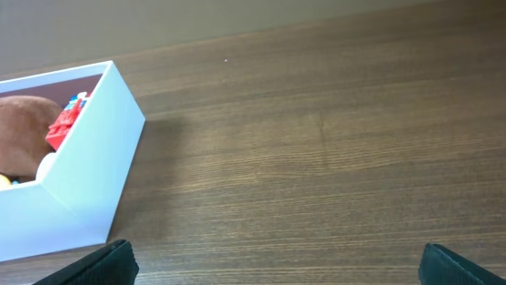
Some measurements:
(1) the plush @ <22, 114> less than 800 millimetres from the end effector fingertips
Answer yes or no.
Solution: Yes.
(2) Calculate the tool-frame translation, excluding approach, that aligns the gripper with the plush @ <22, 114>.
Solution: Left 271 millimetres / down 24 millimetres.
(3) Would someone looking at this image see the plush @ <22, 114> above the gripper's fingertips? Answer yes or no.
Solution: Yes.
